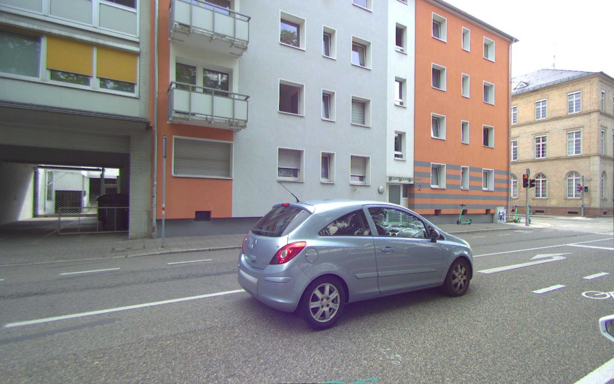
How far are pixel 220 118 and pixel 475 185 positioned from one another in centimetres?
1665

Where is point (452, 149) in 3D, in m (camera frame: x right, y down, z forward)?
(8.64, -2.60, 18.99)

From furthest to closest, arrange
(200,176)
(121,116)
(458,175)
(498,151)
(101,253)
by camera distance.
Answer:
(498,151), (458,175), (200,176), (121,116), (101,253)

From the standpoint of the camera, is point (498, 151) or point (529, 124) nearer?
point (498, 151)

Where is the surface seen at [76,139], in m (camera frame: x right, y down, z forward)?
(-7.54, -1.71, 10.17)

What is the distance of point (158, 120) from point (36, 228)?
6.80 m

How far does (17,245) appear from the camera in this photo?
8623mm

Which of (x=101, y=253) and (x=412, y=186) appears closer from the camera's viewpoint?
(x=101, y=253)

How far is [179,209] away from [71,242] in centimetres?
316

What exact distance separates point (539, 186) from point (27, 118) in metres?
43.2

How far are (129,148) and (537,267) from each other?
38.8 ft

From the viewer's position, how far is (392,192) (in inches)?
671

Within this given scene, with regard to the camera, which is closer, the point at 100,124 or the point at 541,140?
the point at 100,124

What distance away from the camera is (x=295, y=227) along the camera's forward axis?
3638 mm

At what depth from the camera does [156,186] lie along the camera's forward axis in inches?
421

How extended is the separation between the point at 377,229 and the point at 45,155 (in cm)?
1504

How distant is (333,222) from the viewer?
160 inches

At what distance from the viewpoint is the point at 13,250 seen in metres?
8.13

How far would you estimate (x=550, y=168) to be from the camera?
34108 mm

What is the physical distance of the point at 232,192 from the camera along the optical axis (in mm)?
12053

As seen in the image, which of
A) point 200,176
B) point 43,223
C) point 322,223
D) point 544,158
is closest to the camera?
point 322,223

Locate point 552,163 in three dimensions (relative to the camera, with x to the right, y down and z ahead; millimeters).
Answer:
(26261, -3220, 33993)

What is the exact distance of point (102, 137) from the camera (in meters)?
10.5
